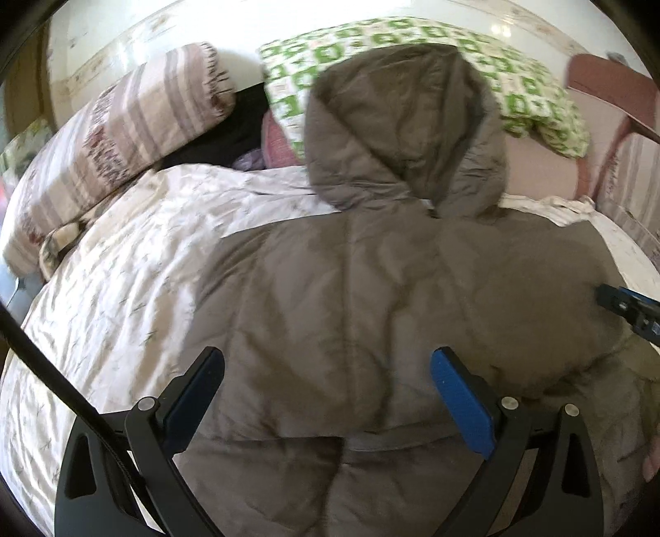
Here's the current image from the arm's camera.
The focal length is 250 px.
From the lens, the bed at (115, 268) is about 0.285 metres away.
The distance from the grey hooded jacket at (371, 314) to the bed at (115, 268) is 0.378 metres.
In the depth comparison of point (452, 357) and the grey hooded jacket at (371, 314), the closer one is point (452, 357).
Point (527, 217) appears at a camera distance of 0.287 metres.
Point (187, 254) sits 0.293 metres from the camera.
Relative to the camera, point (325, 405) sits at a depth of 0.112 metres.
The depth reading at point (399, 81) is 0.230 metres.
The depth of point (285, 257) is 0.184 metres.
